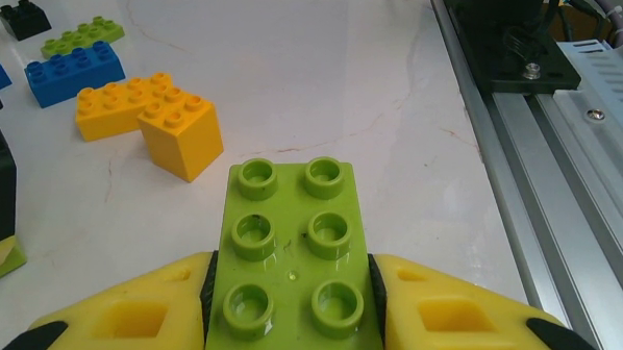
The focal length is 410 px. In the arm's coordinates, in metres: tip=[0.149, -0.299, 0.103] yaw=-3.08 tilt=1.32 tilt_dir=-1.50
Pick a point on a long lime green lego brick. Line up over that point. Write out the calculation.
Long lime green lego brick: at (293, 309)
Spot straight below the gripper: (297, 278)
Error right in the image ≈ -0.001 m
Error up in the image ≈ -0.013 m
Image right, in the arm's axes = (cos(yaw), sin(yaw)) = (cos(-3.08), sin(-3.08)) = (-0.998, -0.062)
Image up, in the arm's axes = (-sin(yaw), cos(yaw)) = (0.062, -0.998)
Move = error right × image right + error up × image up = -0.001 × (-0.998, -0.062) + (-0.013) × (0.062, -0.998) = (0.000, 0.013) m
New position = tip + move = (0.149, -0.299) + (0.000, 0.013) = (0.149, -0.286) m
Distance to move = √(0.000² + 0.013²) = 0.013 m
Lined up before moving (within 0.02 m)? 0.013 < 0.02, so yes
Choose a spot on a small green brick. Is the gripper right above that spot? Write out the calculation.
Small green brick: at (103, 28)
Spot straight below the gripper: (297, 278)
Error right in the image ≈ -0.178 m
Error up in the image ≈ 0.289 m
Image right, in the arm's axes = (cos(yaw), sin(yaw)) = (cos(-3.08), sin(-3.08)) = (-0.998, -0.062)
Image up, in the arm's axes = (-sin(yaw), cos(yaw)) = (0.062, -0.998)
Move = error right × image right + error up × image up = -0.178 × (-0.998, -0.062) + 0.289 × (0.062, -0.998) = (0.196, -0.277) m
New position = tip + move = (0.149, -0.299) + (0.196, -0.277) = (0.345, -0.576) m
Distance to move = √(0.196² + (-0.277)²) = 0.339 m
Lined up (within 0.02 m)? 0.339 ≥ 0.02, so no
